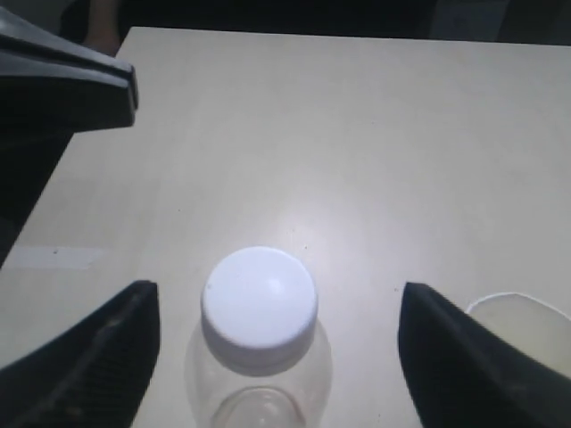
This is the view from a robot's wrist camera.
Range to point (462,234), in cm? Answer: 37.2 cm.
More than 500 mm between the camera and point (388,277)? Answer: Nope.
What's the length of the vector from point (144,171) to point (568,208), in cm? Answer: 38.8 cm.
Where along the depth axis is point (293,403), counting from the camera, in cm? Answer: 15.2 cm.
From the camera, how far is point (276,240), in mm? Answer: 359 mm.
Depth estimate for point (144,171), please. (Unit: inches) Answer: 16.1 in.
